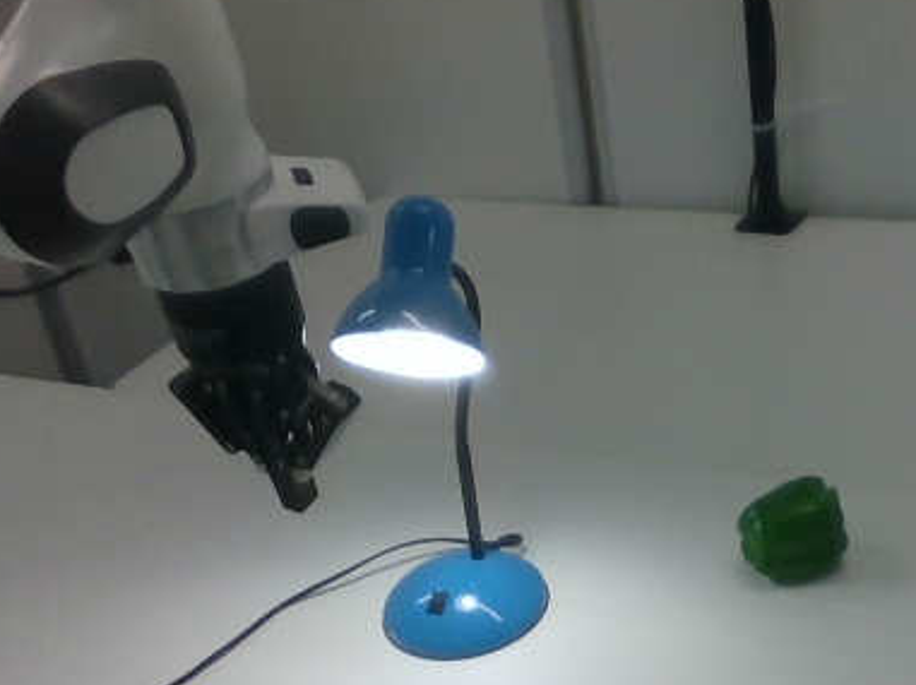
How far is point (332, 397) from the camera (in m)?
0.853
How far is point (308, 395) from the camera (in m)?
0.855
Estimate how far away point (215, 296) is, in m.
0.804
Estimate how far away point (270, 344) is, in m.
0.825
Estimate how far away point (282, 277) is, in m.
0.820
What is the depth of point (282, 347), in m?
0.832
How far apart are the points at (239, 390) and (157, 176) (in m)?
0.193
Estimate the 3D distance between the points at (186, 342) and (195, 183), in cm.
10.6
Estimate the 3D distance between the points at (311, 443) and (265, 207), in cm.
15.3
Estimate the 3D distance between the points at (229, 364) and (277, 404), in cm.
4.9
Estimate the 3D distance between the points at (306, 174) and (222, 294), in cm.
8.1
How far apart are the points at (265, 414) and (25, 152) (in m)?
0.245
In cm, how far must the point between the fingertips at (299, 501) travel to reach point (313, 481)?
2.4
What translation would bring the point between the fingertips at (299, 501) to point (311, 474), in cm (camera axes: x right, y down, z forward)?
1.2, -1.6, -2.0
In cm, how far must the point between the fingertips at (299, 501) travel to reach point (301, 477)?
3.3
